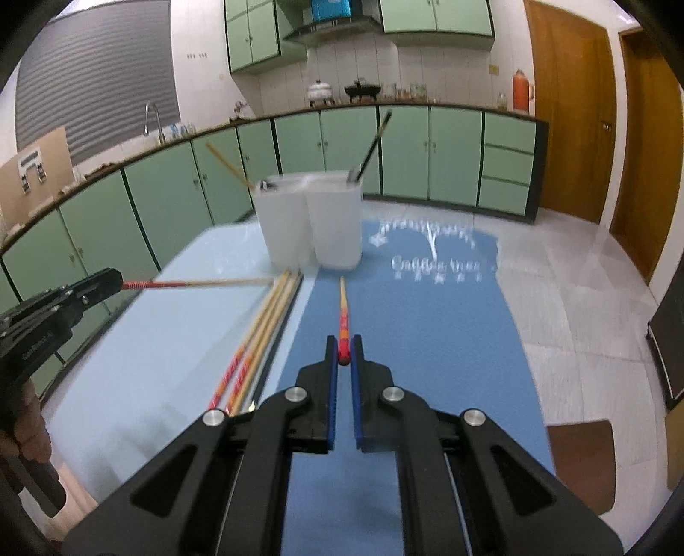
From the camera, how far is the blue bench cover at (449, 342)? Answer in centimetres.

about 25 centimetres

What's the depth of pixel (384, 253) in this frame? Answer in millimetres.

about 396 millimetres

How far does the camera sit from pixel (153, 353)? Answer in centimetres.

about 26 centimetres

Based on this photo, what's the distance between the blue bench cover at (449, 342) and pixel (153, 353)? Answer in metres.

about 0.36 metres

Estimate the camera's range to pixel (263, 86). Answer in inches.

about 86 inches

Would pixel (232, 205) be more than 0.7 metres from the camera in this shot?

yes

